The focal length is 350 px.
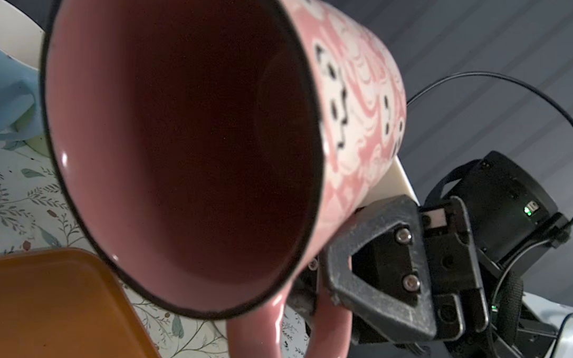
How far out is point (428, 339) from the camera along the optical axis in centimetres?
15.7

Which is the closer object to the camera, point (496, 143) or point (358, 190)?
point (358, 190)

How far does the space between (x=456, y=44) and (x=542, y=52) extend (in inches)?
5.23

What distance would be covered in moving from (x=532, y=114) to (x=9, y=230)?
0.732 meters

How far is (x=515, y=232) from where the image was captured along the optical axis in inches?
9.14

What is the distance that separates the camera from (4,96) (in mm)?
312

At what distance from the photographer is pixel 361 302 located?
13.1 centimetres

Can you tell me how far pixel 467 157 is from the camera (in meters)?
0.632

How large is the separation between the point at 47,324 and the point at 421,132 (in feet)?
1.994

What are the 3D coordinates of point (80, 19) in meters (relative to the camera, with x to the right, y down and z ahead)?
(-0.045, -0.032, 0.081)

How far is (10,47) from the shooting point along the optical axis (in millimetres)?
354

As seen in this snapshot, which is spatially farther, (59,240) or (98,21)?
(59,240)

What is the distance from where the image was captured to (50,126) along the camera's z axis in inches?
3.25

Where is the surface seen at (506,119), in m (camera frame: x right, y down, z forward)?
(0.375, -0.092, 0.617)

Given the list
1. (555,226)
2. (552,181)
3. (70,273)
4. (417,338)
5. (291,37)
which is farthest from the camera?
(552,181)

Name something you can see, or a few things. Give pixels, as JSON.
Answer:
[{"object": "handle", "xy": [290, 354]}]

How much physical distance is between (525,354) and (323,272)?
0.233 m

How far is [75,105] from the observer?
0.088 m
